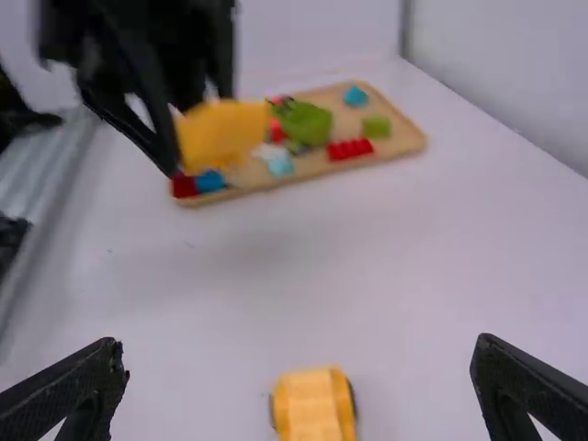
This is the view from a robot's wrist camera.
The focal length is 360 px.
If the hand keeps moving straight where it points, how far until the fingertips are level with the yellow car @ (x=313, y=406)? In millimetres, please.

About 93 mm

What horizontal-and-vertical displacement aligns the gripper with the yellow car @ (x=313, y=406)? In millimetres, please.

11 mm right, 142 mm down

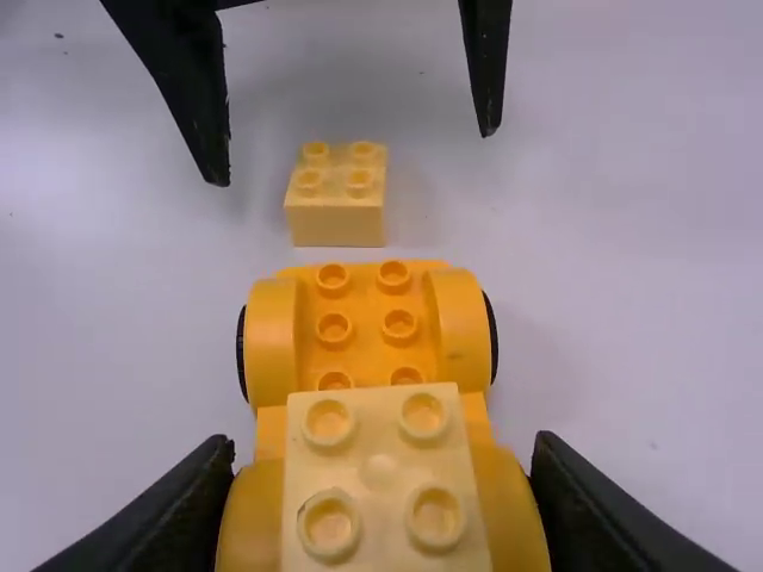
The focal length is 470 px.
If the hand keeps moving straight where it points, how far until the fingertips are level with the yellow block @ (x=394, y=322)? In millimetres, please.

About 33 mm

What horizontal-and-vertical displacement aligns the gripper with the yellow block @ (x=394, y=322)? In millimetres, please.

2 mm right, 14 mm up

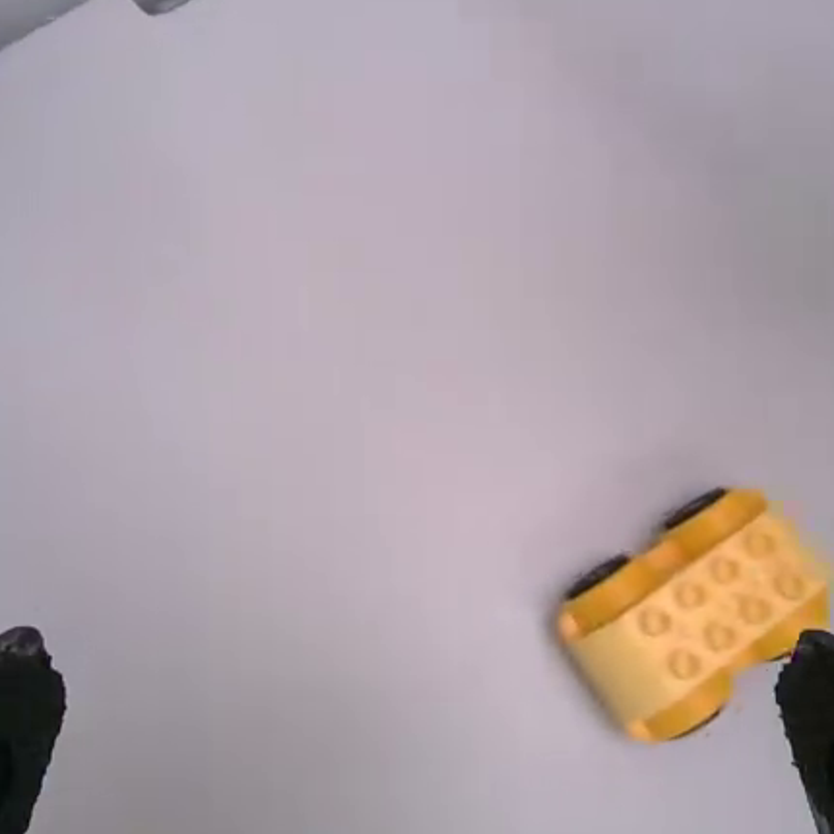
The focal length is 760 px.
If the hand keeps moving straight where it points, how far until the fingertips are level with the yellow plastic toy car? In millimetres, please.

About 123 mm

